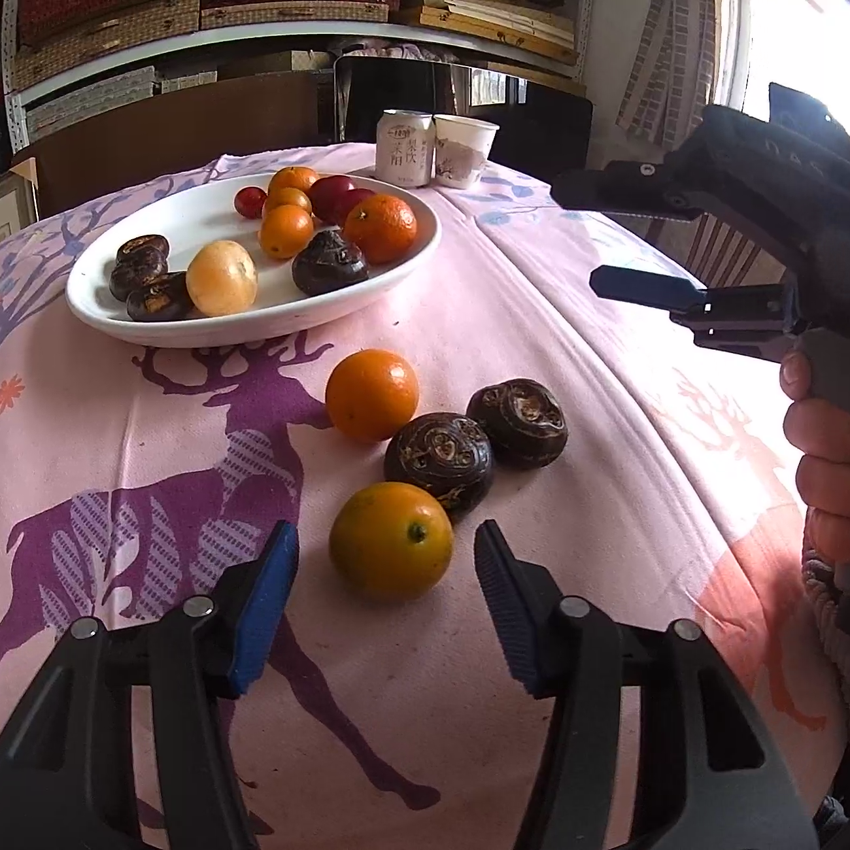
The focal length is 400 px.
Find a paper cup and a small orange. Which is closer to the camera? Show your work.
Paper cup: pixel (464, 151), depth ≈ 35.4 cm
Small orange: pixel (391, 550), depth ≈ 9.4 cm
Depths: 9.4 < 35.4
Answer: small orange
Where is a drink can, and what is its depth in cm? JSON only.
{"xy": [405, 148], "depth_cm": 34.9}
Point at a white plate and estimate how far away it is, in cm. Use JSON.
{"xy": [260, 327], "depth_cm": 16.5}
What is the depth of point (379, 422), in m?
0.15
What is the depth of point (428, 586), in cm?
10.3
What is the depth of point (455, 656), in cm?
11.0
